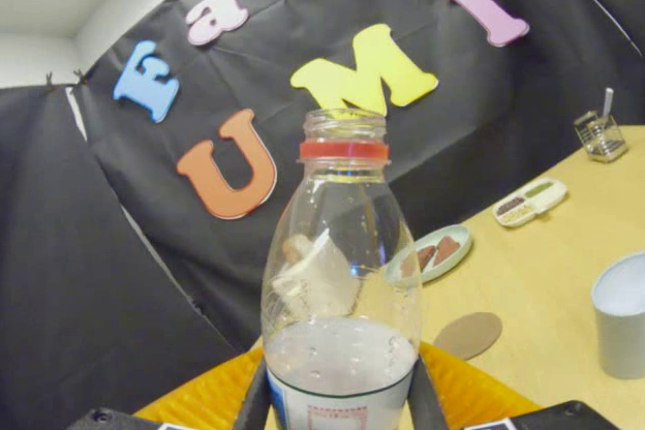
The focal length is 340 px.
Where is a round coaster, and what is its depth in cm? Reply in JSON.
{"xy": [470, 335], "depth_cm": 41.2}
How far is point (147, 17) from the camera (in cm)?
102.1
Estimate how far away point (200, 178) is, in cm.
102.4
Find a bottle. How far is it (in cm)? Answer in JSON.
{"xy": [341, 299], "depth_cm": 9.8}
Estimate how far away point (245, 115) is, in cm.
97.4
